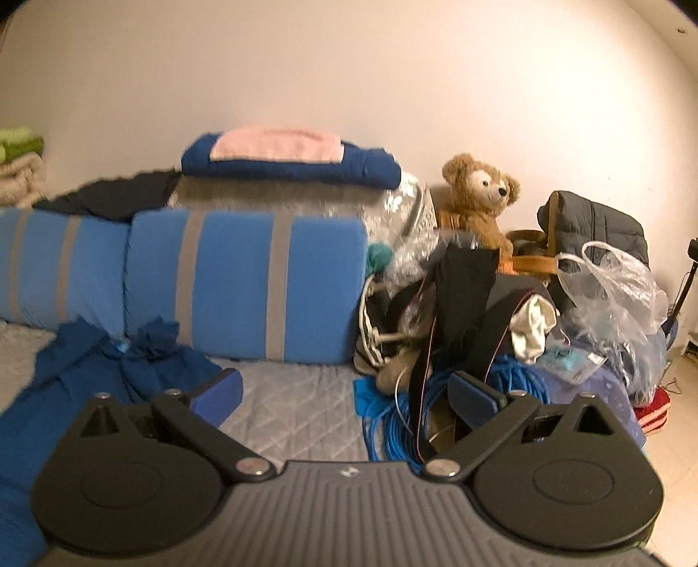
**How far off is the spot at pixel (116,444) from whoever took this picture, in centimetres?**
Looks like 5.3 cm.

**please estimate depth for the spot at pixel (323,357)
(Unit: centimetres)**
Roughly 74.7 cm.

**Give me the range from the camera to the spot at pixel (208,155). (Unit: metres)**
0.677 m or so.

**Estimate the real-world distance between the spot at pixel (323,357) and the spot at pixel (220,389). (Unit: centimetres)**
My estimate is 64.6 cm.

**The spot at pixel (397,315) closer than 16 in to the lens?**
No.

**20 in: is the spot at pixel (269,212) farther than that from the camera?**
Yes.

